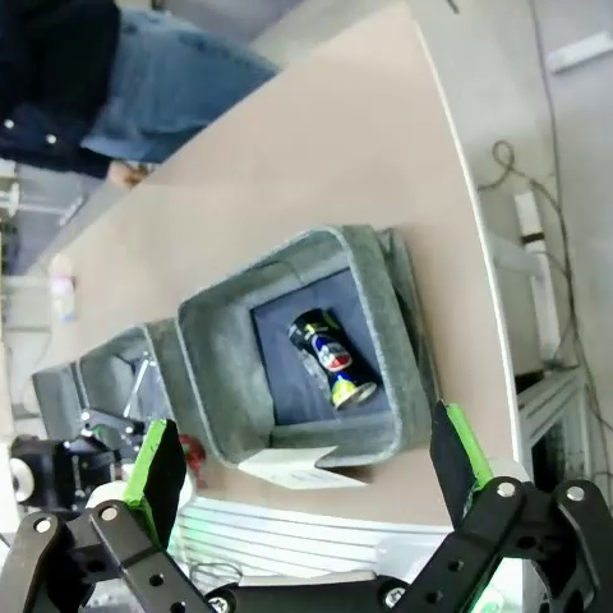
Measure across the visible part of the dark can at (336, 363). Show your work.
Physical span ~ 11.6 cm
Edges: (304, 314), (362, 401)
Span in the image = sqrt((362 - 304)**2 + (401 - 314)**2) = 105 px
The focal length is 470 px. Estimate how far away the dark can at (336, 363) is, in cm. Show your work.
Depth = focal length * physical span / span in the image = 470 * 11.6 / 105 = 51.9 cm
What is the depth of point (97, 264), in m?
1.017
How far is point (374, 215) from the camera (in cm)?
51.3
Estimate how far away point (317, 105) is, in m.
0.563
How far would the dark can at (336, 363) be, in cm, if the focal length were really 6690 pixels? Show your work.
Depth = focal length * physical span / span in the image = 6690 * 11.6 / 105 = 739.1 cm
